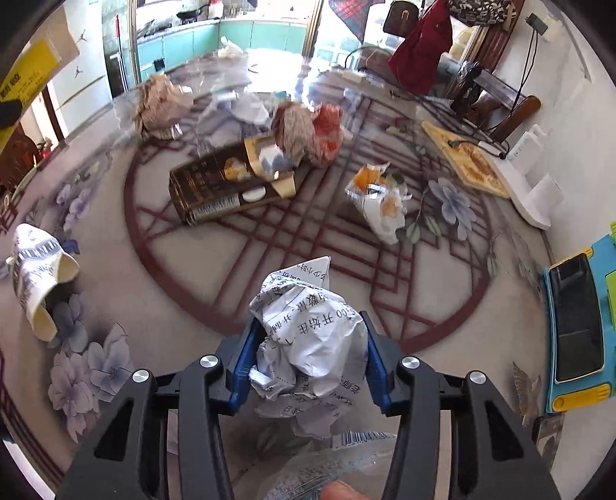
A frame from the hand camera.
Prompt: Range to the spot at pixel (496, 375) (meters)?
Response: approximately 0.137 m

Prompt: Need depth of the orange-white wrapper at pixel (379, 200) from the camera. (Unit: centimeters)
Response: approximately 14.6 cm

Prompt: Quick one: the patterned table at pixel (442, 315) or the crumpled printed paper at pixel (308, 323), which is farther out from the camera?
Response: the patterned table

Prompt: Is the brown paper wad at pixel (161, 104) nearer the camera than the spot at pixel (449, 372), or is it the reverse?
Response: the spot at pixel (449, 372)

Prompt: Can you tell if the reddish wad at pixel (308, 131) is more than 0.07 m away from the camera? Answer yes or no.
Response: yes

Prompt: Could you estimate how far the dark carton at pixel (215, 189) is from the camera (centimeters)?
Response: approximately 15.7 cm

